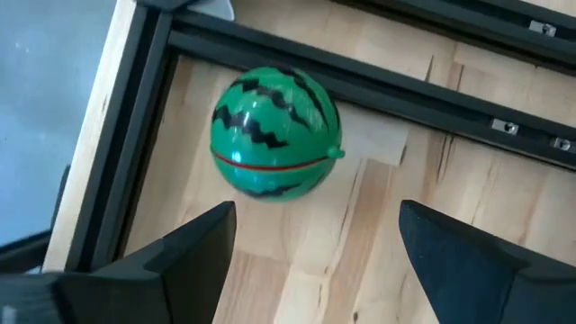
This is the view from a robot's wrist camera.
**What's the sideways correction so the jaws line up with the striped toy watermelon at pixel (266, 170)?**
Left by 0.8 inches

**How far must you still advance to be level with the striped toy watermelon?**
Around 0.4 inches

**In the picture from the camera on the wrist, what's the up/down difference between the striped toy watermelon and the gripper's direction line?**
Up by 0.5 inches

